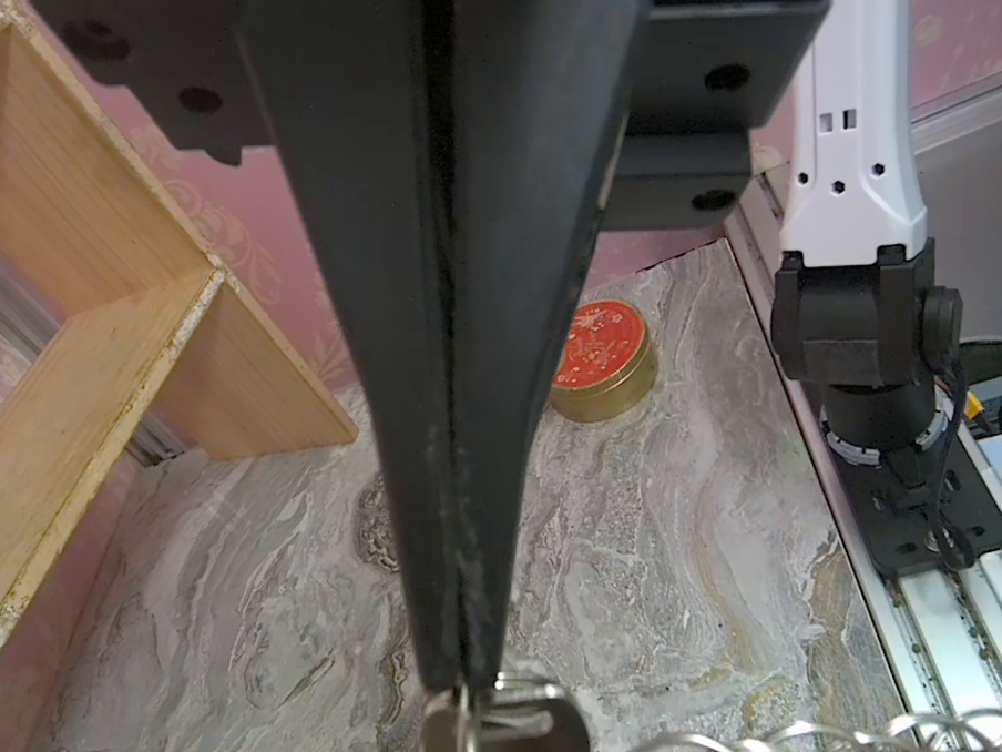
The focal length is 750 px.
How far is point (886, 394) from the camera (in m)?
0.428
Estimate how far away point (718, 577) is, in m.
0.483
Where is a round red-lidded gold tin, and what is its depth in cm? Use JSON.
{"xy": [610, 363], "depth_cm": 60.3}
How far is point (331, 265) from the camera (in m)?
0.084
